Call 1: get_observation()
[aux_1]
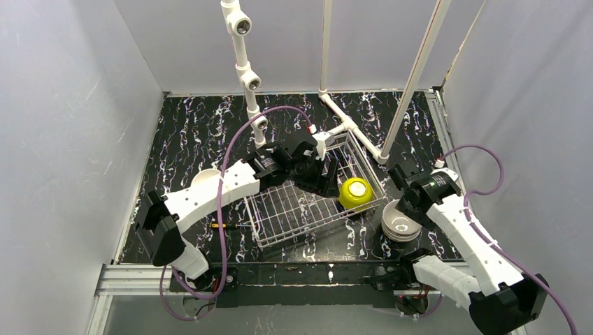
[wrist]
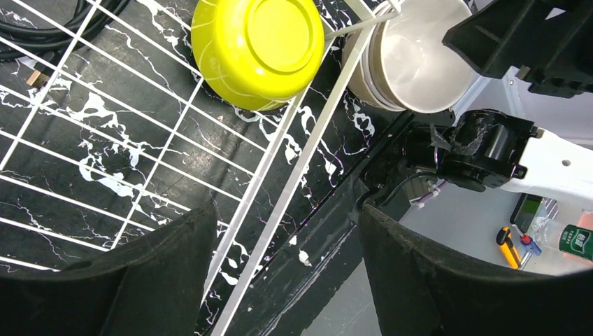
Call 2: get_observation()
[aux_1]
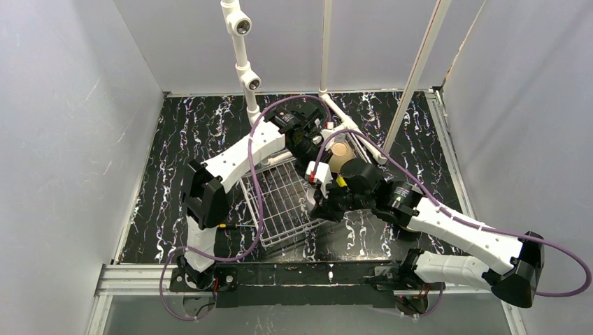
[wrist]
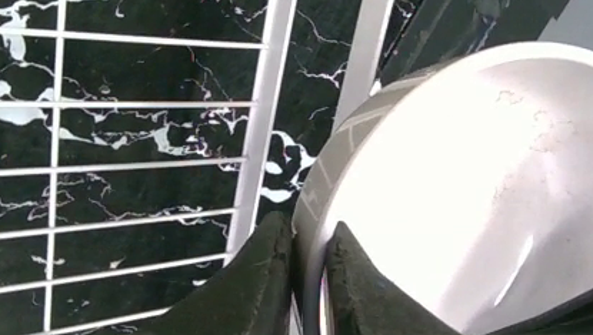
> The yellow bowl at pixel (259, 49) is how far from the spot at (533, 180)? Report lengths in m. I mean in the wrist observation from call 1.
0.301 metres
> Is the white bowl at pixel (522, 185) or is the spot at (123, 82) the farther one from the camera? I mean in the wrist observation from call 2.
The spot at (123, 82)
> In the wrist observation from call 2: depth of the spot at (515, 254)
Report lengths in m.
0.183 metres
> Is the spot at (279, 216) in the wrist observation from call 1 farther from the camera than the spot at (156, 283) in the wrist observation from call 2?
Nope
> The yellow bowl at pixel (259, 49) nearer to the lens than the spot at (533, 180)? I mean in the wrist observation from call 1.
Yep
